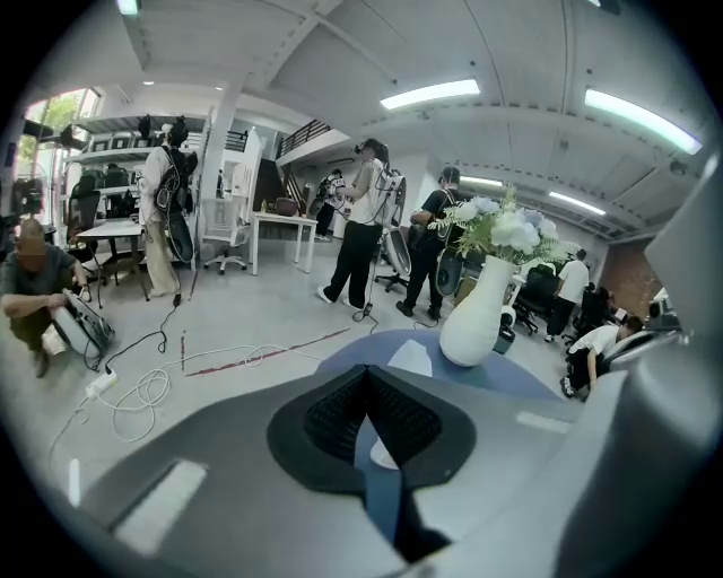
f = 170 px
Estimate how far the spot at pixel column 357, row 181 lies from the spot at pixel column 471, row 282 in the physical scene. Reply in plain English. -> Approximately 2.06 meters.
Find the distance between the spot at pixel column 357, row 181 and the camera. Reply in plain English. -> Roughly 1.29 meters.
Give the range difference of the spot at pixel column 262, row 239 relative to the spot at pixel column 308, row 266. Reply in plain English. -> Just about 0.47 meters.
